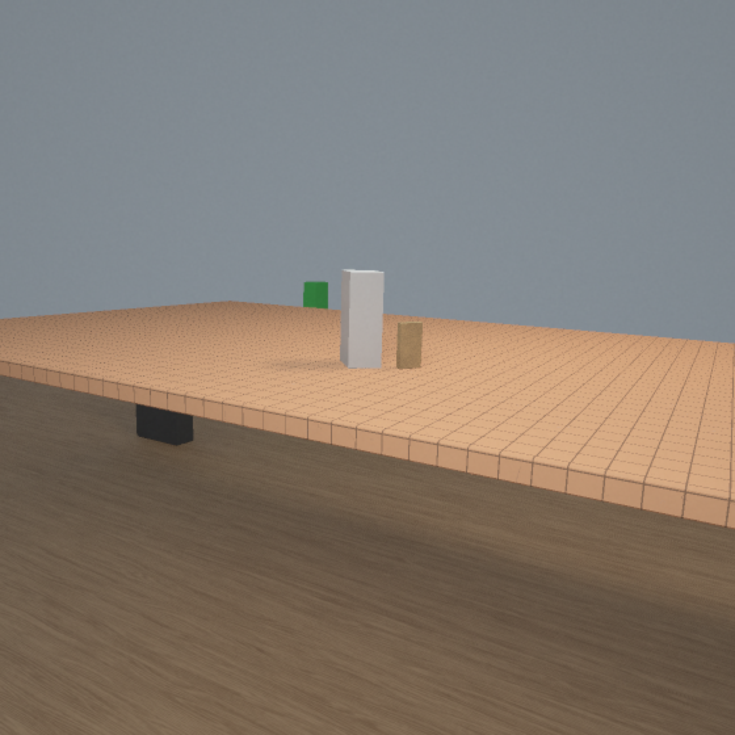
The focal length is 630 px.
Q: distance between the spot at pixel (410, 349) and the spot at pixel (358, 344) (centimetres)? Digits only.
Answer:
9
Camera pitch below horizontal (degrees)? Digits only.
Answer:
11
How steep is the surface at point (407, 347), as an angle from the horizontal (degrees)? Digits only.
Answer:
90
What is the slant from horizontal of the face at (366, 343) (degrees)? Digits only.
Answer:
90
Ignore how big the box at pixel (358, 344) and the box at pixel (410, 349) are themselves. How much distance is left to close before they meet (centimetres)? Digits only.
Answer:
3
